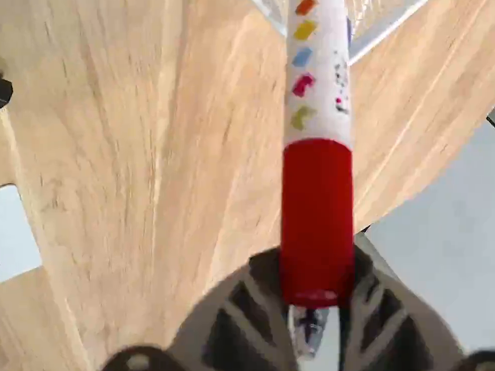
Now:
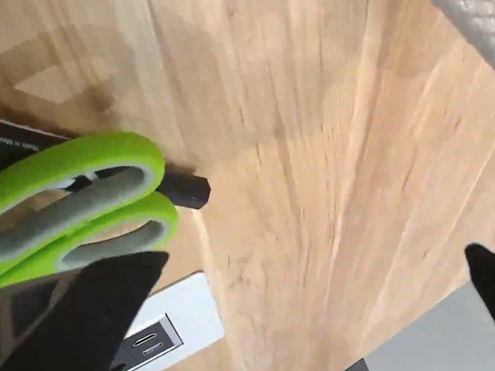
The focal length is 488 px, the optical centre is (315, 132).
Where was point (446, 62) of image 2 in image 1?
[254, 20]
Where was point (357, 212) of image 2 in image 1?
[177, 156]
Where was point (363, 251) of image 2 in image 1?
[189, 201]
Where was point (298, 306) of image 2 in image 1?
[122, 249]
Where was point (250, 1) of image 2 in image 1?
out of view
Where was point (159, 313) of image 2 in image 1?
out of view
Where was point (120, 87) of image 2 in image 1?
out of view
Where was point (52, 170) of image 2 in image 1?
out of view
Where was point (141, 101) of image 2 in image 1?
out of view
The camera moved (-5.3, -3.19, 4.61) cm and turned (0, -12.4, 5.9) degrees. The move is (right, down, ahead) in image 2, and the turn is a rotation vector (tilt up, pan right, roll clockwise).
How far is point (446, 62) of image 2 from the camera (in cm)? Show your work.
Match in image 1: (254, 20)
Lens distortion: small
With the camera's turn undone = (254, 20) rotated by (0, 12.4, -5.9) degrees = (349, 22)
Disparity in x = 349 - 446 = -97 px
Pixels from centre = 349 - 315 = 34 px
Depth = (focal length * move right - pixels from centre * move ahead) / disparity = (488 * (-5.3) - 34 * 4.61) / (-97) = (-2586.4 - 156.74) / (-97) = -2743.14 / (-97) = 28.3 cm
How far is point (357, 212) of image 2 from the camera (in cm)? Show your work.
Match in image 1: (177, 156)
Lens distortion: small
With the camera's turn undone = (177, 156) rotated by (0, 12.4, -5.9) degrees = (289, 163)
Disparity in x = 289 - 357 = -68 px
Pixels from centre = 289 - 315 = -26 px
Depth = (focal length * move right - pixels from centre * move ahead) / disparity = (488 * (-5.3) - (-26) * 4.61) / (-68) = (-2586.4 - (-119.86)) / (-68) = -2466.54 / (-68) = 36.3 cm
